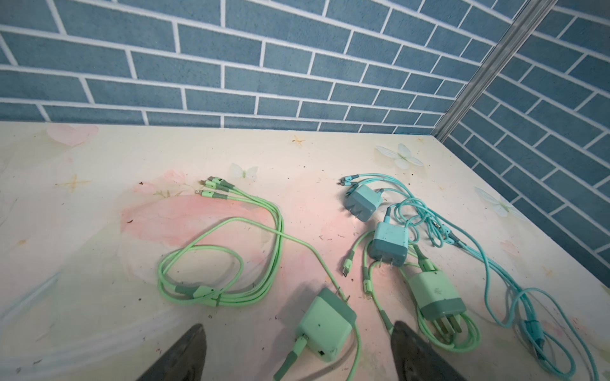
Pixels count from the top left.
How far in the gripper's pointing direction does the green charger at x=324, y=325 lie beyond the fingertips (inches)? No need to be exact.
3 inches.
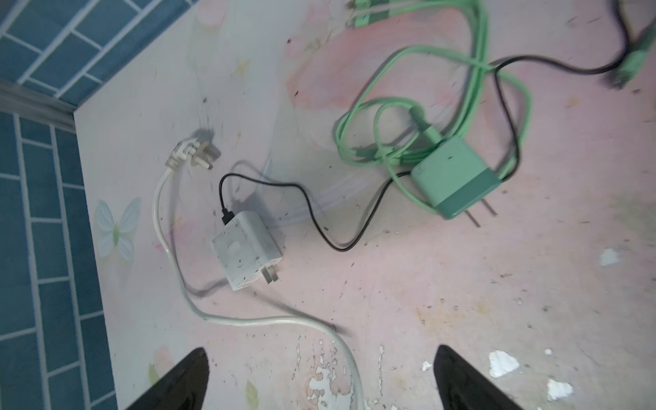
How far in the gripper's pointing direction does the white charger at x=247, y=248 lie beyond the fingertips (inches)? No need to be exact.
5 inches.
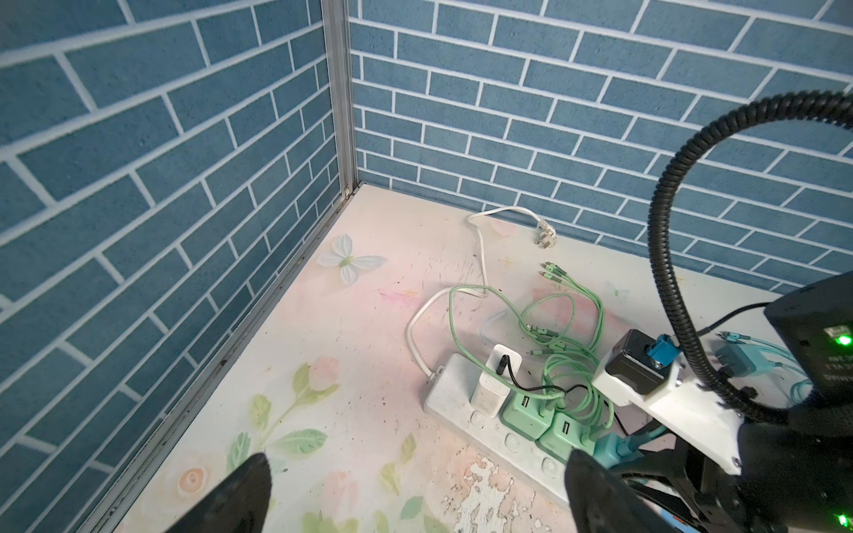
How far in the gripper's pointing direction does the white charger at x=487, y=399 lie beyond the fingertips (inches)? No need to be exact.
7 inches.
